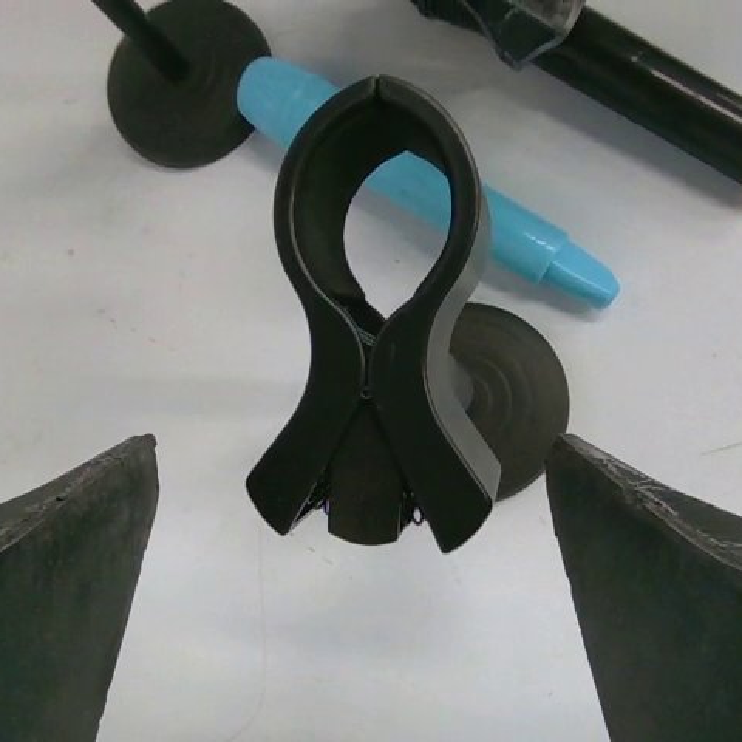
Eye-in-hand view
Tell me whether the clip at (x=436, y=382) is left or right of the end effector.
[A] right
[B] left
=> A
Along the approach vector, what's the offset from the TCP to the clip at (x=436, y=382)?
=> 6 millimeters.
